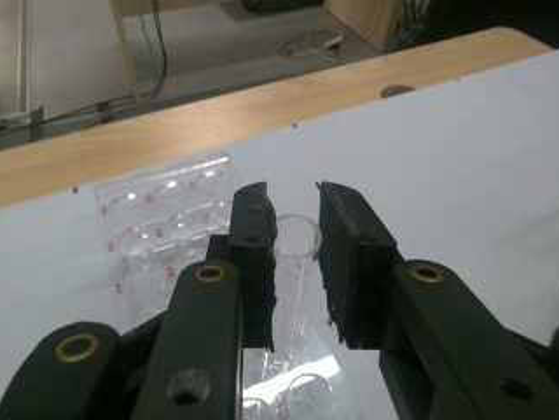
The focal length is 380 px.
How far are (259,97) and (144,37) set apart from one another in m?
1.765

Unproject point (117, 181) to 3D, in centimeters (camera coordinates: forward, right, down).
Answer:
(20.5, -9.0, -1.6)

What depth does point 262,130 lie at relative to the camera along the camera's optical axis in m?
0.385

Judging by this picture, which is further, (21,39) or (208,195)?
(21,39)

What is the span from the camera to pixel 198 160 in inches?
8.68

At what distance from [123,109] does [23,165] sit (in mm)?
1280

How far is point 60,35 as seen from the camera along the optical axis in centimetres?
189.9

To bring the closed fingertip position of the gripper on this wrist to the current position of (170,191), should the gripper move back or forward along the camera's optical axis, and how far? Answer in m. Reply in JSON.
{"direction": "forward", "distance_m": 0.092}

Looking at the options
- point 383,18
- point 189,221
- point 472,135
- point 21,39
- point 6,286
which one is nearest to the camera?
point 189,221

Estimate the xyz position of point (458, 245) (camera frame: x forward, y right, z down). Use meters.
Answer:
(0.280, 0.128, 0.026)

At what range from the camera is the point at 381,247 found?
0.261 feet

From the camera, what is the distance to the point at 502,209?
0.304 meters

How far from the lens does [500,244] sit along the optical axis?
0.282 meters

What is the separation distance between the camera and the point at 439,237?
28.3cm

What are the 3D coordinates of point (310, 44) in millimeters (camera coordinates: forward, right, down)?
(1879, 148, -814)

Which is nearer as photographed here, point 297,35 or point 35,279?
point 35,279

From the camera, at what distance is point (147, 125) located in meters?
0.382

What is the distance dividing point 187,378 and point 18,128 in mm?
1706

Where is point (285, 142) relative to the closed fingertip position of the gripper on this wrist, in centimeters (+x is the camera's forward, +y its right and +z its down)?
(23.0, 0.2, -6.2)

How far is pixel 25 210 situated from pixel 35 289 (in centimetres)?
7.5

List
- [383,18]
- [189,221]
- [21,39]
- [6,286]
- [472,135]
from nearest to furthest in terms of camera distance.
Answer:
1. [189,221]
2. [6,286]
3. [472,135]
4. [383,18]
5. [21,39]

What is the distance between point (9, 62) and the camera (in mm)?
1706

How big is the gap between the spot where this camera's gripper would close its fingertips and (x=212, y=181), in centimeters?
10.8

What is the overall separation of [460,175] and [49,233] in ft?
1.074

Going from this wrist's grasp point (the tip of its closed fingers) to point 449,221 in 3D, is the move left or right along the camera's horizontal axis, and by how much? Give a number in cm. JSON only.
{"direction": "right", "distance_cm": 12.5}

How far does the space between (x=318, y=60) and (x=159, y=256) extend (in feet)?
5.806
